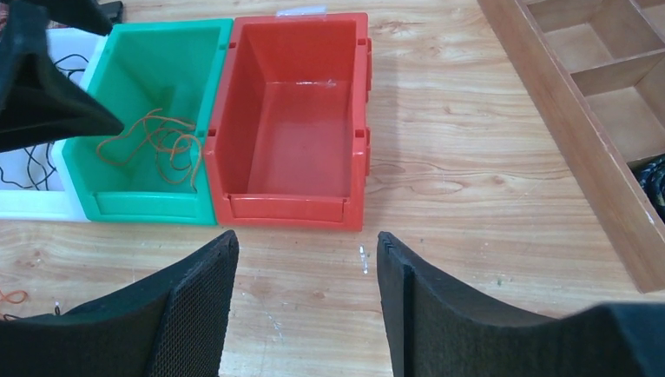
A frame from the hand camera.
**Question:** Relative to the point at (427, 156), how far back does the point at (400, 30) sit (cm)? Tell me briefly.
**Answer:** 6.6 centimetres more distance.

**Question:** Guess how far the point at (127, 16) is from the lens. In cm, please. Tell me briefly.
**Answer:** About 47.2 centimetres.

**Question:** Work out how far the point at (457, 23) is from the camera's viewpoint. In cm, please. Tell me briefly.
**Answer:** 40.8 centimetres, roughly.

**Question:** Give me the range from the camera to the point at (519, 137). In cm, please. Answer in a sentence.
**Answer:** The depth is 34.3 centimetres.

